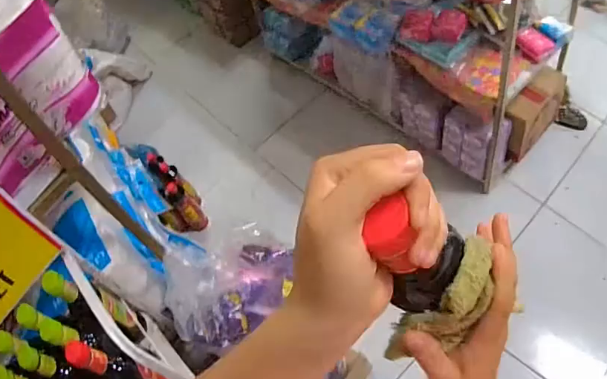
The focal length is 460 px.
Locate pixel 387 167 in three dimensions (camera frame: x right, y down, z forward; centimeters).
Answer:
(3.4, -0.9, 18.3)

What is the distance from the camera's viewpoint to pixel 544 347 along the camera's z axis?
3.809ft

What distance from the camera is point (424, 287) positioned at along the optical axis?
0.840ft

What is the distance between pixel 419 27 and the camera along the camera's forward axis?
46.35 inches

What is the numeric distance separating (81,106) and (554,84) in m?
1.284

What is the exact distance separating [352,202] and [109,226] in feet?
2.146

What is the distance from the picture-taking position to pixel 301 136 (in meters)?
1.806

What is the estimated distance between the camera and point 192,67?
6.730ft

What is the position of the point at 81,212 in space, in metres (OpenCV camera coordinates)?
(-0.402, 0.038, 0.751)

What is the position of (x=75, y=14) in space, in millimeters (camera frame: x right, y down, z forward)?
(-1220, -879, 2031)

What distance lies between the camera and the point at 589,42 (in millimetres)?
1620

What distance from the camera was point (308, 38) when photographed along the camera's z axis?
180.7 cm

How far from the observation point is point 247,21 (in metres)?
1.884

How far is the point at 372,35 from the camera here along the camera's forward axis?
4.135 ft
